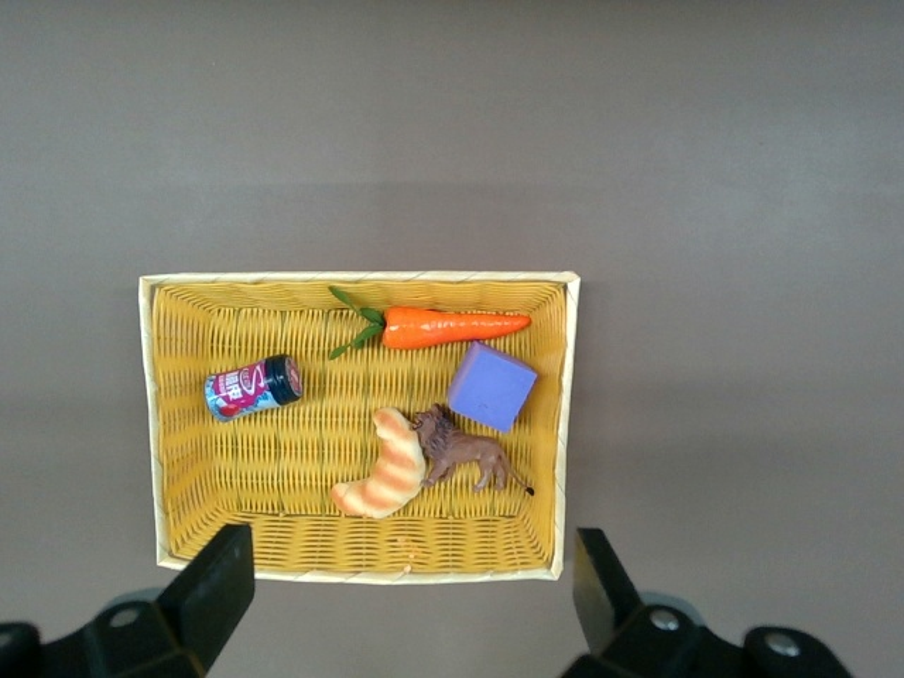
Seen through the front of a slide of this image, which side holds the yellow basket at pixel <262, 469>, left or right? left
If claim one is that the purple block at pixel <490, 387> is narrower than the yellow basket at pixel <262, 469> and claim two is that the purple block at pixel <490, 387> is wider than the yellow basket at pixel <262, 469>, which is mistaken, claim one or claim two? claim two
